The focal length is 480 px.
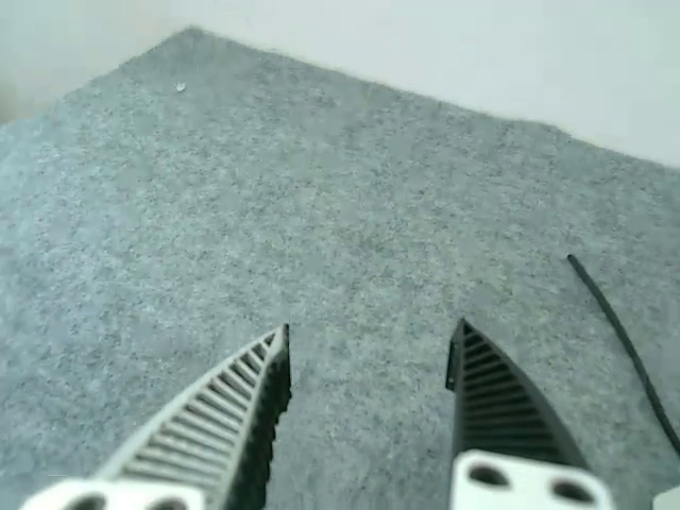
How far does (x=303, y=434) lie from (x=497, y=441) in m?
0.147

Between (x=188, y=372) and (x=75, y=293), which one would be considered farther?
(x=75, y=293)

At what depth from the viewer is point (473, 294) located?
275 mm

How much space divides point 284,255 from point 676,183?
0.955ft

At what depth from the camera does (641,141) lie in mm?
369

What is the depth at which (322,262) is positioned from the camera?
290 mm

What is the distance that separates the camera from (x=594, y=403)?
9.10 inches

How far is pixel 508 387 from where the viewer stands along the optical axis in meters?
0.099

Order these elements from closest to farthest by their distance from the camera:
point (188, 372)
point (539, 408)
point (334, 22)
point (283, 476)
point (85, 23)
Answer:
1. point (539, 408)
2. point (283, 476)
3. point (188, 372)
4. point (334, 22)
5. point (85, 23)

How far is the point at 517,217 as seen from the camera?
1.055 feet

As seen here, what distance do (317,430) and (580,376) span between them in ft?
0.440

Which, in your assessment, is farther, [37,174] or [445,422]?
[37,174]

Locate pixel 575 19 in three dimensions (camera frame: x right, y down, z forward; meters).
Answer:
(0.170, -0.169, 0.343)

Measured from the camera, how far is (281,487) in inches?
7.95

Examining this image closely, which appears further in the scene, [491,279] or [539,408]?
[491,279]

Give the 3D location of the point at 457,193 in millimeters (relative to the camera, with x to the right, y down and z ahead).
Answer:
(84, -44, 337)

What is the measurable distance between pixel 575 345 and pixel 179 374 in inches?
8.05

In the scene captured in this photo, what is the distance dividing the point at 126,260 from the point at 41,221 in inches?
2.84

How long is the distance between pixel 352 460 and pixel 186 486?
148 mm

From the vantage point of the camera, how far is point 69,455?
209mm

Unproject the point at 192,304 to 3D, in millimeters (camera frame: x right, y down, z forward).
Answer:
(-81, 27, 267)

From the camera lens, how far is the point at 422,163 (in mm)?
361

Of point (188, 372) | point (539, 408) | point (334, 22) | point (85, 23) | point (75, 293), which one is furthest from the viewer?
point (85, 23)
